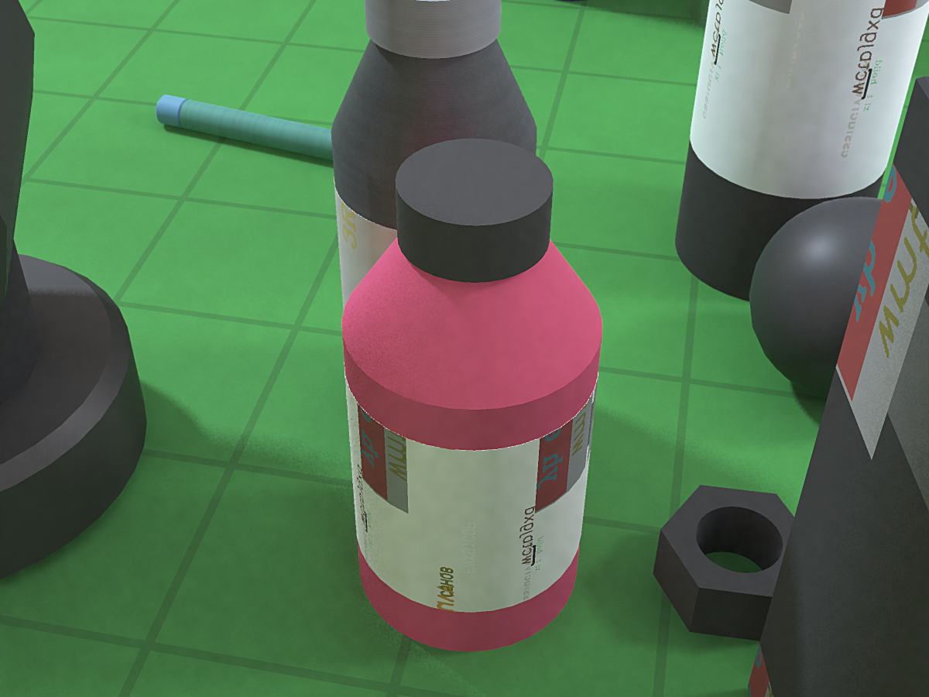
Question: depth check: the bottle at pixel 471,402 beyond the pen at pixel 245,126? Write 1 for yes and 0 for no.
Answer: 0

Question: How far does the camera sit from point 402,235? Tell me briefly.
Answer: 9.2 inches.

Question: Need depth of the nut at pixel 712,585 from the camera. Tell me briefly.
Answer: The camera is 11.0 inches from the nut at pixel 712,585.

